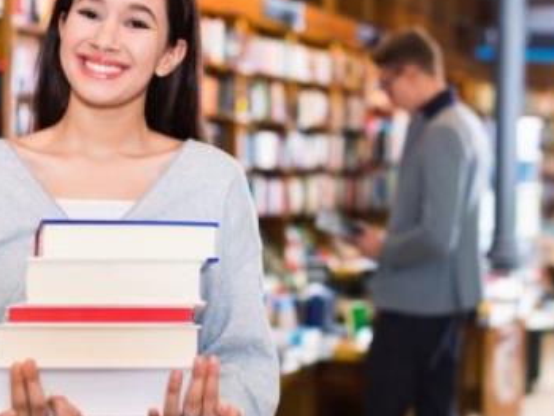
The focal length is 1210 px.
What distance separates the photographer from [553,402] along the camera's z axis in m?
7.22

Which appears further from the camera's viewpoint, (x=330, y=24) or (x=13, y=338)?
(x=330, y=24)

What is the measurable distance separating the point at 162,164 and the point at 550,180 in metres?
11.4

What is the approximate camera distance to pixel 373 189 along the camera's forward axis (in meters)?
9.25

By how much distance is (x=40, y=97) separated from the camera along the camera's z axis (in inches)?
61.9

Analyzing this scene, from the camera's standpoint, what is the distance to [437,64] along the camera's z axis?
403 cm

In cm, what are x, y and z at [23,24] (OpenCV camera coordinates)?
(-105, -76, 499)

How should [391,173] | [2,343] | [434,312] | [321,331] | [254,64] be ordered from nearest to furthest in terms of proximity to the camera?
[2,343] < [434,312] < [321,331] < [254,64] < [391,173]

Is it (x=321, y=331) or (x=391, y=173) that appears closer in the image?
(x=321, y=331)

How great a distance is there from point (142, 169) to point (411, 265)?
247 cm

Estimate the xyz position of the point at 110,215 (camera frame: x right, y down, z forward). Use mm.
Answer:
(-191, 8, 1384)

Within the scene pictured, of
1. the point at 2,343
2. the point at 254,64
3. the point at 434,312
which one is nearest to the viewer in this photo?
the point at 2,343

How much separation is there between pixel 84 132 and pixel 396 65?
8.76ft

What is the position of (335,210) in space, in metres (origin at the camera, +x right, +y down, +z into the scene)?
(0.42, 0.02, 8.65)

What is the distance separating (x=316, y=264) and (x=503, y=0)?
1.94 meters

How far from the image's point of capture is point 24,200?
4.49ft

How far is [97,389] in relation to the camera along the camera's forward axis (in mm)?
1210

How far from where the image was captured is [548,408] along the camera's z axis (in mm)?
7018

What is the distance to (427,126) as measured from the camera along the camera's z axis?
12.8 feet

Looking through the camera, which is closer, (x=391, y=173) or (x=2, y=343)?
(x=2, y=343)

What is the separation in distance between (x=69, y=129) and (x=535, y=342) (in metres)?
6.52

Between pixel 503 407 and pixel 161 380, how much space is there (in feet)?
14.8

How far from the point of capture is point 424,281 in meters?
3.84
